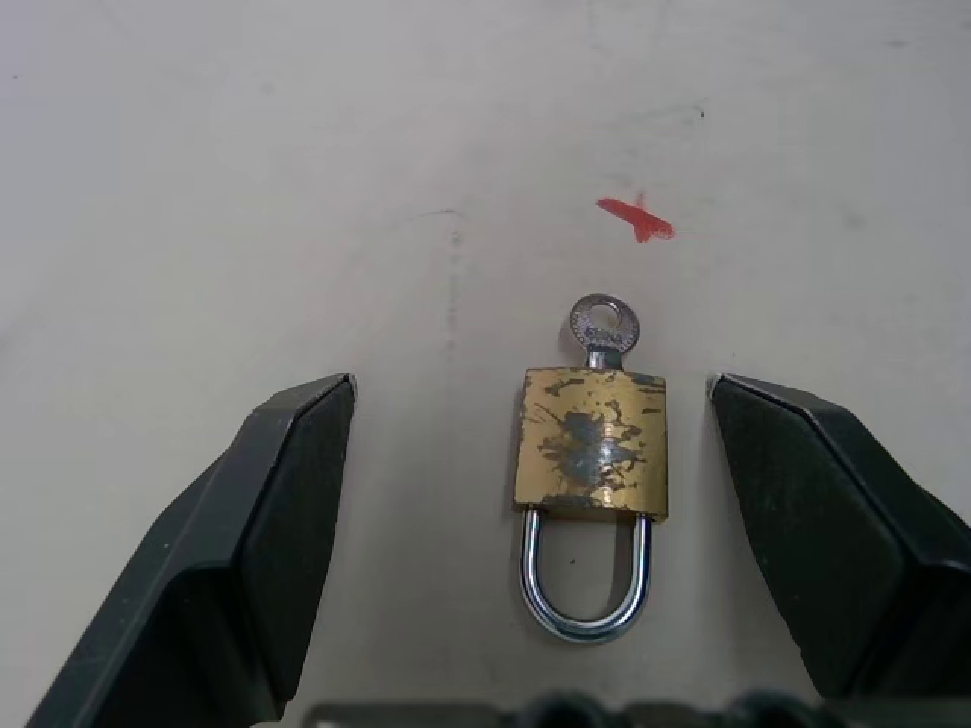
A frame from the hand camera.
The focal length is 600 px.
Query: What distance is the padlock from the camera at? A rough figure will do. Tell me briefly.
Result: The padlock sits about 4 inches away.
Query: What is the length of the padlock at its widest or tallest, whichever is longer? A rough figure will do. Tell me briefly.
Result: around 2 inches
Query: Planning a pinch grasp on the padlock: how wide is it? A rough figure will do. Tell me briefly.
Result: 1 inch wide.
